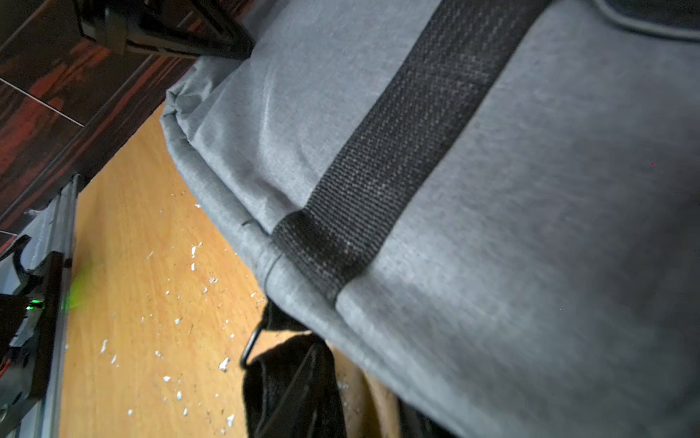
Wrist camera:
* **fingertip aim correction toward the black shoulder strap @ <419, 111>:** 2.4 cm right and 8.0 cm up
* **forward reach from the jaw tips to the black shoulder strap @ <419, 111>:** 3.2 cm
